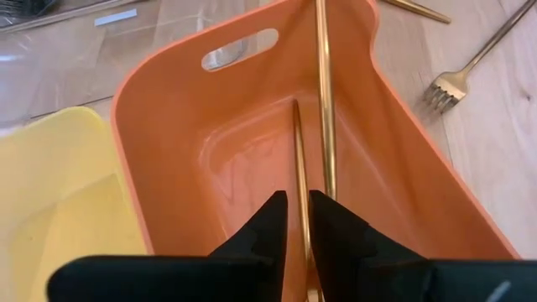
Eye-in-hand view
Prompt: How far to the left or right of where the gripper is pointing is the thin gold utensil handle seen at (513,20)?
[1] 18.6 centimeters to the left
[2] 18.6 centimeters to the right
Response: [2]

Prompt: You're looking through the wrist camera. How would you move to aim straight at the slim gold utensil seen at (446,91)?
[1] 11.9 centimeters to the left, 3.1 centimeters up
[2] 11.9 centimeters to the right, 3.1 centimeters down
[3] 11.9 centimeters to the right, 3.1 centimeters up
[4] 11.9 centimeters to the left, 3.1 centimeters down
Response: [3]

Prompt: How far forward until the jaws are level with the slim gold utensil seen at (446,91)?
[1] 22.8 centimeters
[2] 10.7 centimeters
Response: [2]

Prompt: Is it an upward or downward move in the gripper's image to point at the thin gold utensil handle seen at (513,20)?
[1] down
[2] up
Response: [2]

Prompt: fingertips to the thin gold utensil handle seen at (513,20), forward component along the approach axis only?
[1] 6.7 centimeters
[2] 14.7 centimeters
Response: [2]

